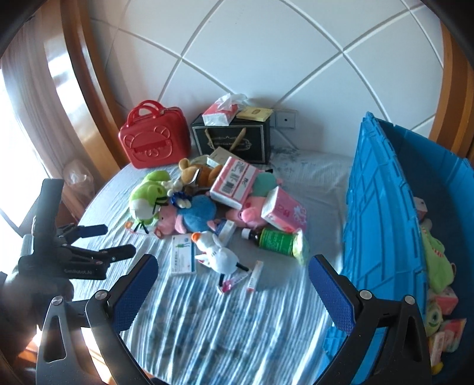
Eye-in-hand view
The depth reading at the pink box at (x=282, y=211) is 42.4 centimeters.
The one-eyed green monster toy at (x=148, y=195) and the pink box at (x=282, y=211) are 35.9 centimeters apart.
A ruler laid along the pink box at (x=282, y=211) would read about 13.1 centimeters.
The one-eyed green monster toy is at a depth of 47.3 centimeters.
